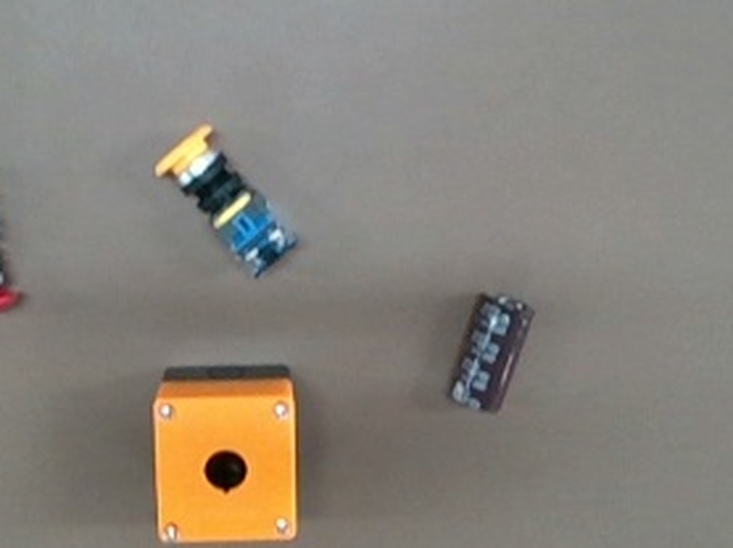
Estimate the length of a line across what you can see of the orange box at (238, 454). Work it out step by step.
Physical size ~ 7.2 cm
Opposite edges: (156, 454), (296, 454)
Apparent size = 296 - 156 = 140 px
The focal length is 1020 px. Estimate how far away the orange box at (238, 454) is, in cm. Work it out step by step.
Distance from the camera = focal length * physical size / apparent size = 1020 * 7.2 / 140 = 52.5 cm
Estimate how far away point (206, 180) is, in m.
0.538
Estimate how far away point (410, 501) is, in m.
0.595
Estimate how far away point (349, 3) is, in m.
0.550
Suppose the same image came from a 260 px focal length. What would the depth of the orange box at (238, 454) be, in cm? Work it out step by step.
Distance from the camera = focal length * physical size / apparent size = 260 * 7.2 / 140 = 13.4 cm
